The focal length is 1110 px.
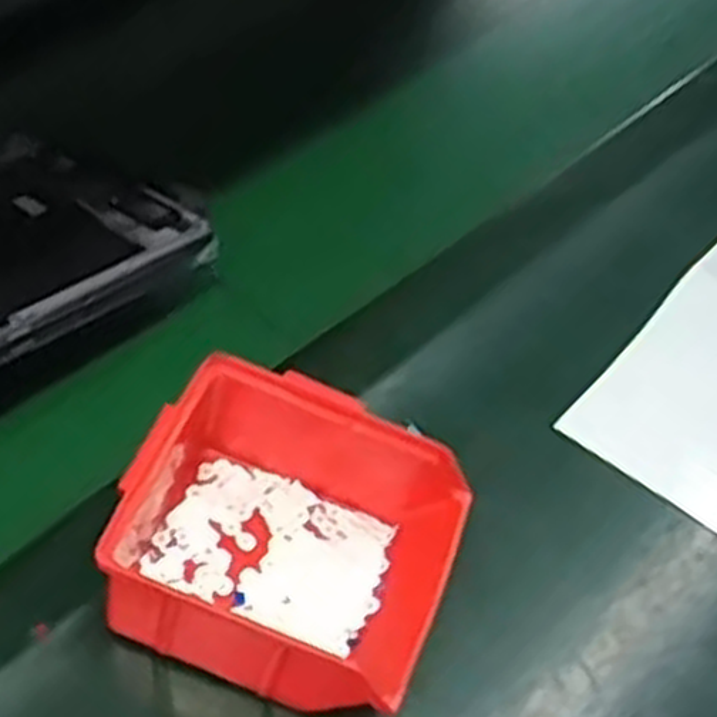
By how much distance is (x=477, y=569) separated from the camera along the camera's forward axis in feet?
1.706

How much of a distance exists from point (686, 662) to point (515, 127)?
518mm

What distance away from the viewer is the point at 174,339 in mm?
598

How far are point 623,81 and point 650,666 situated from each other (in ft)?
1.705

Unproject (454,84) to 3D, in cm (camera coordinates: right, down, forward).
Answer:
(7.3, -21.0, 92.7)

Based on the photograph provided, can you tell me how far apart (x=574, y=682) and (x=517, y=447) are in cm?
13.0

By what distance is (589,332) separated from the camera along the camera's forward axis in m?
0.632

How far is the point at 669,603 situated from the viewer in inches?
20.73

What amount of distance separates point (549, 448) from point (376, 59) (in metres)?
0.455

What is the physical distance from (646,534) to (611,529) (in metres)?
0.018

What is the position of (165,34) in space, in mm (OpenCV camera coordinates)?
(-151, -245, 900)

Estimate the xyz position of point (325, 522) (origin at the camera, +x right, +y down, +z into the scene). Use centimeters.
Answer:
(-1.6, 7.8, 51.8)

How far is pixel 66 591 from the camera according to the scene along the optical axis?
495 millimetres

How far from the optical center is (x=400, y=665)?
0.450 meters

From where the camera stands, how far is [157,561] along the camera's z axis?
485 millimetres

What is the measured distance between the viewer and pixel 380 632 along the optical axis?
1.554ft

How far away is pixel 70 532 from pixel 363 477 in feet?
0.489

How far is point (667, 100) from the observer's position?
30.27 inches
